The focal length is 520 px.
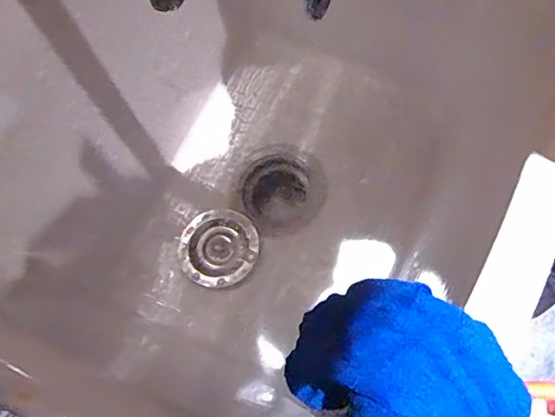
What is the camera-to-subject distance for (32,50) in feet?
1.146

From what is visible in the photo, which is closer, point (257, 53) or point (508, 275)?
point (508, 275)

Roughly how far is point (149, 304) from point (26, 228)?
0.174 metres

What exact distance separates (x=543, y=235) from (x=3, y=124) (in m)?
0.336

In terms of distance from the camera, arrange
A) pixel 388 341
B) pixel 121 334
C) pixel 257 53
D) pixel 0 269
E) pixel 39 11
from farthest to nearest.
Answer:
pixel 257 53 → pixel 121 334 → pixel 0 269 → pixel 39 11 → pixel 388 341

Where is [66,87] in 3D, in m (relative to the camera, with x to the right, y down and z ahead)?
(-0.154, -0.089, 0.387)

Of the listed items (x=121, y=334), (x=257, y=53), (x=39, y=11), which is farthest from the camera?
(x=257, y=53)

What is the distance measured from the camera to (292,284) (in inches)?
21.47

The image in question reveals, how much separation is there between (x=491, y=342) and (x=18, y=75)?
0.325 meters

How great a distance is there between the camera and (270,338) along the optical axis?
52.7cm

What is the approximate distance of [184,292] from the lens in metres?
0.552

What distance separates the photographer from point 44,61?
361 millimetres

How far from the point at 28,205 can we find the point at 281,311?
259mm

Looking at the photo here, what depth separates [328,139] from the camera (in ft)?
1.969

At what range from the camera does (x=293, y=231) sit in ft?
1.850

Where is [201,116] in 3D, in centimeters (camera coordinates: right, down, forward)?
(-9.0, -11.0, 61.6)

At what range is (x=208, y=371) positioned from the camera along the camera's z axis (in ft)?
1.674

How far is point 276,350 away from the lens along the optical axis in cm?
52.2

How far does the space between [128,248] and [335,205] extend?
225mm

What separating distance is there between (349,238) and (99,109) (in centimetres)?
28.2

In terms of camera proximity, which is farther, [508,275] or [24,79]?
[24,79]

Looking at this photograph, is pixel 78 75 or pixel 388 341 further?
pixel 78 75

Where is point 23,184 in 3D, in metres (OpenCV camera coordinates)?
(-0.182, -0.018, 0.383)
